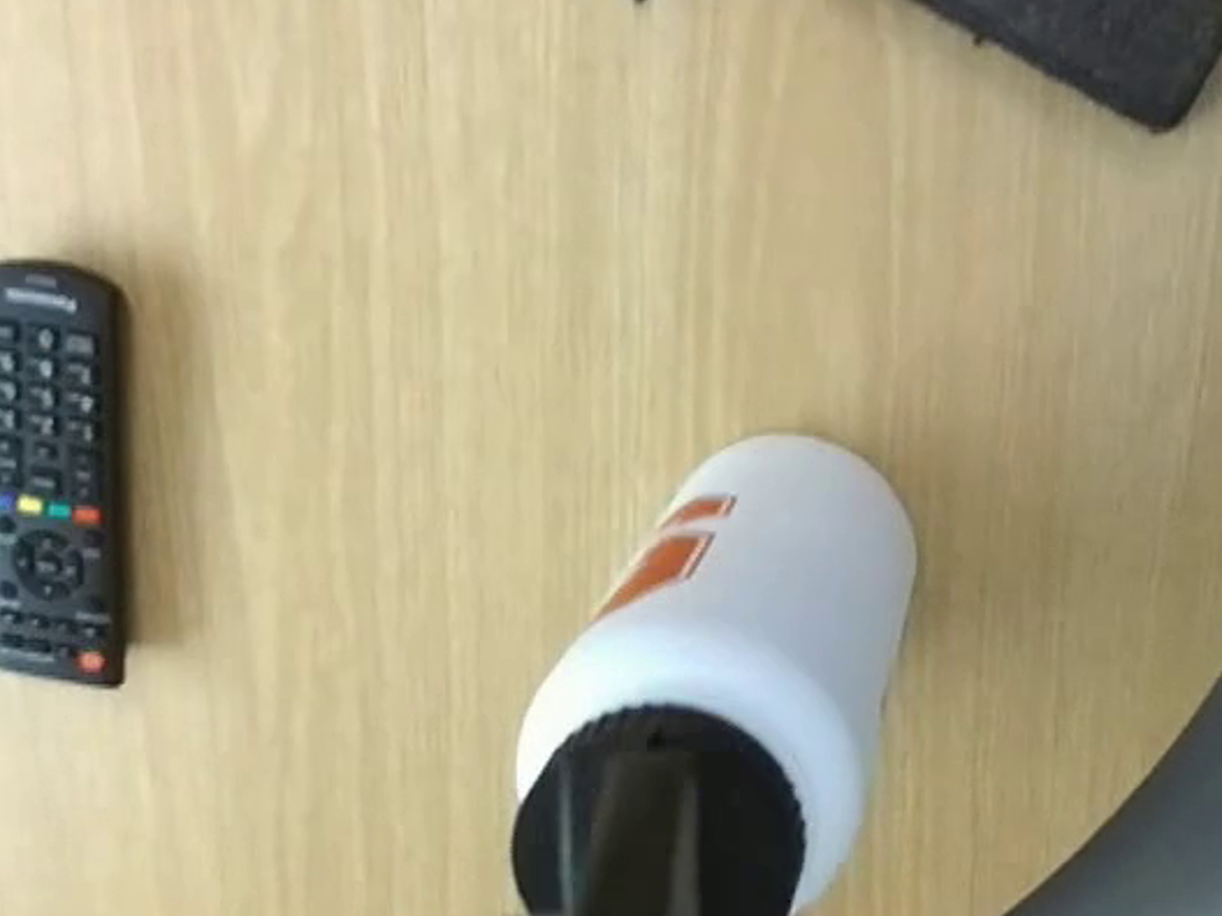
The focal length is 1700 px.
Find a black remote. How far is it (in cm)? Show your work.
Position in the image: (45, 304)
Edges: (49, 262), (53, 675)
Apparent size = √((53 − 49)² + (675 − 262)²) = 413 px
True size ≈ 15.3 cm
Distance = focal length × true size / apparent size = 1700 × 15.3 / 413 = 63.0 cm
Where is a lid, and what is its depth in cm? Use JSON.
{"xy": [747, 826], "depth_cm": 38.9}
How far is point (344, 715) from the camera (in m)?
0.668
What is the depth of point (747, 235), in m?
0.584
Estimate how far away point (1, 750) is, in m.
0.687
